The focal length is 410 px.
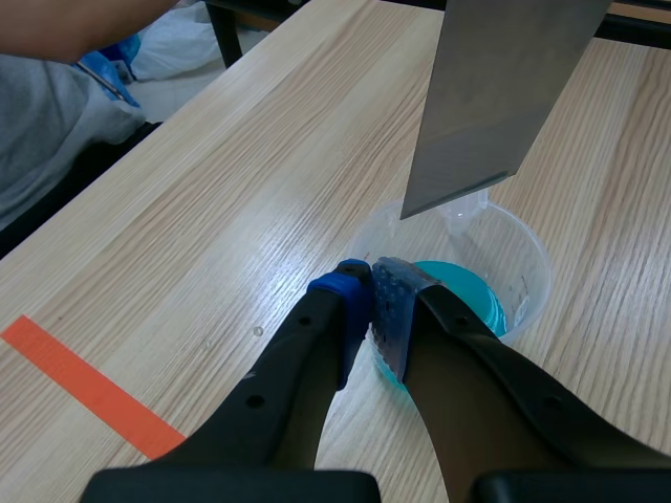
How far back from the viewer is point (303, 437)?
0.08 m

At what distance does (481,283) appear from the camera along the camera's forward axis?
0.24m

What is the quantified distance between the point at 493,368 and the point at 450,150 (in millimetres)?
101

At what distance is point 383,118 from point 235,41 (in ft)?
3.64

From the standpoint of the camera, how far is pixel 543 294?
0.588 feet

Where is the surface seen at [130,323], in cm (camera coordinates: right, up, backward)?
(-14.7, -4.5, -29.0)

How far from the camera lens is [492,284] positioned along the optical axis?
0.770ft

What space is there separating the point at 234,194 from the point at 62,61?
329mm

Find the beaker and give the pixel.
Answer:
(521,276)

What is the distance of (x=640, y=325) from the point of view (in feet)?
0.84

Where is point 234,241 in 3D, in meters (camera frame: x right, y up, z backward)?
(-0.082, 0.014, -0.324)

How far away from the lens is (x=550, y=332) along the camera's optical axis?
25.9 centimetres

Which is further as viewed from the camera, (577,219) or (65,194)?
(65,194)

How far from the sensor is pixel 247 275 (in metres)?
0.30

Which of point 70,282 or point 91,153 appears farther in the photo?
point 91,153

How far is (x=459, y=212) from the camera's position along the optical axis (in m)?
0.22

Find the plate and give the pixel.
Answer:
(492, 101)

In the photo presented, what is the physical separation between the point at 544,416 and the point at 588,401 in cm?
21.3

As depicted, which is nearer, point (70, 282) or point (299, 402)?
point (299, 402)
